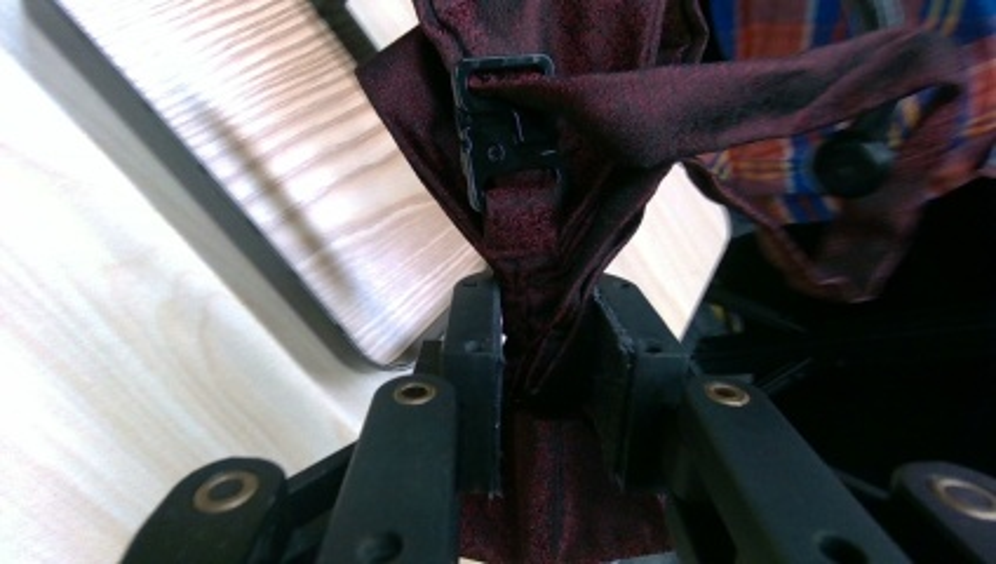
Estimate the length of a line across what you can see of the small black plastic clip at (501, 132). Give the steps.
True size: about 1.7 cm
Edges: (458, 136), (549, 128)
Size in the image = sqrt((549 - 458)^2 + (136 - 128)^2) = 91 px
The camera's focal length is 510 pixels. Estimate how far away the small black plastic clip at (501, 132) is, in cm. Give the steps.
Depth = focal length * true size / size in the image = 510 * 1.7 / 91 = 9.5 cm
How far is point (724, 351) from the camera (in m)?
1.366
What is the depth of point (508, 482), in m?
0.096
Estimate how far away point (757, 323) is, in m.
1.325
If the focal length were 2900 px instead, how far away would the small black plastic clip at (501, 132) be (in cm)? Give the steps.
Depth = focal length * true size / size in the image = 2900 * 1.7 / 91 = 54.2 cm
